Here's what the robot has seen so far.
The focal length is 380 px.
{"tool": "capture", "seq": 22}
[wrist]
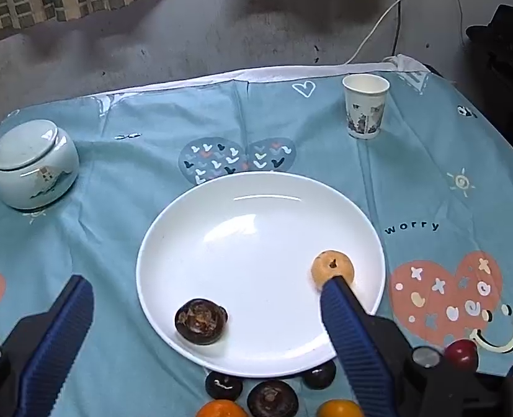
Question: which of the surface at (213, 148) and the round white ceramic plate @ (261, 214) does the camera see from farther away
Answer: surface at (213, 148)

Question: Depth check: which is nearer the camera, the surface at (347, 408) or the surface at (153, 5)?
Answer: surface at (347, 408)

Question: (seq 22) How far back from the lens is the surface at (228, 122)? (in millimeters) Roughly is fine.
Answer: 593

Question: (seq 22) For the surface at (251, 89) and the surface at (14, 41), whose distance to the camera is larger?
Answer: surface at (14, 41)

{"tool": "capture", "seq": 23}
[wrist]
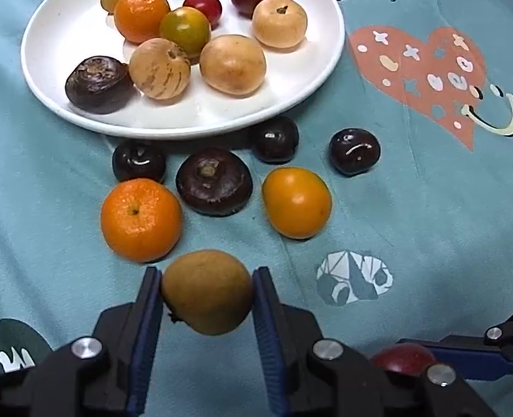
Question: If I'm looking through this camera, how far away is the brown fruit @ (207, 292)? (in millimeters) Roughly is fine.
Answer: 109

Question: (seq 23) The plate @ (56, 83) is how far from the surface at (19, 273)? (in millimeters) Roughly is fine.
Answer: 142

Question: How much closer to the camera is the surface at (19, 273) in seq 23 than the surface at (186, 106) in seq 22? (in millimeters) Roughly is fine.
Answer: 434

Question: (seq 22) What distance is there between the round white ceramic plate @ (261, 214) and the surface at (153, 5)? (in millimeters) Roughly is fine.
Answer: 834

